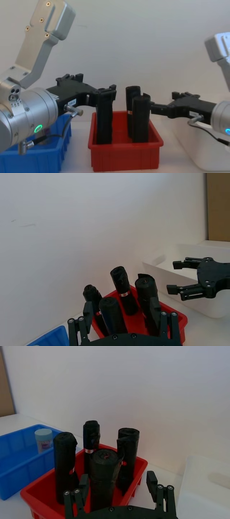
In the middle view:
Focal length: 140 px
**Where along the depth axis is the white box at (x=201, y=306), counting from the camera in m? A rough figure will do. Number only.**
0.37

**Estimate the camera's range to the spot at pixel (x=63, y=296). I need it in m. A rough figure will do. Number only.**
0.50

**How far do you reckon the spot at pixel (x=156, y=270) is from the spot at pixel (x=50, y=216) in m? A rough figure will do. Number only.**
0.38

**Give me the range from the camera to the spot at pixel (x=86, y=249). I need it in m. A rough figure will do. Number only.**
0.51

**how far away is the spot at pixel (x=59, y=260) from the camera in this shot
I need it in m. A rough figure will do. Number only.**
0.47

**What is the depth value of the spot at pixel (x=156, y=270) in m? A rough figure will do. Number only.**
0.47

